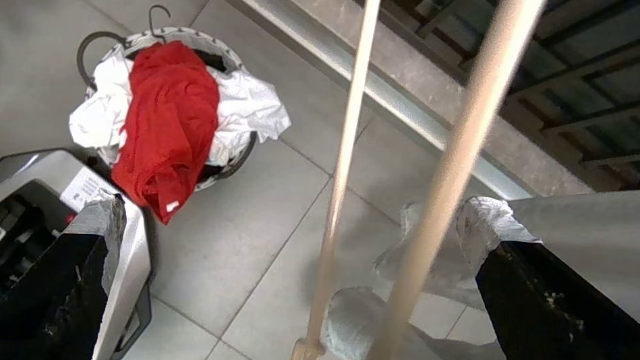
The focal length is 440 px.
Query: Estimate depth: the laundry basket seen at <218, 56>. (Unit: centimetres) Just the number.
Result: 104.4
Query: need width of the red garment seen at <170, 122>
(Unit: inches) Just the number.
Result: 7.7
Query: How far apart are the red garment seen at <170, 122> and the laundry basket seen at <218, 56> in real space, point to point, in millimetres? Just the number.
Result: 219
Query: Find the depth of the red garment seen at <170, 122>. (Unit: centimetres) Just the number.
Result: 95.8
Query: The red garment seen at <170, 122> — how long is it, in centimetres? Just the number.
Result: 38.4
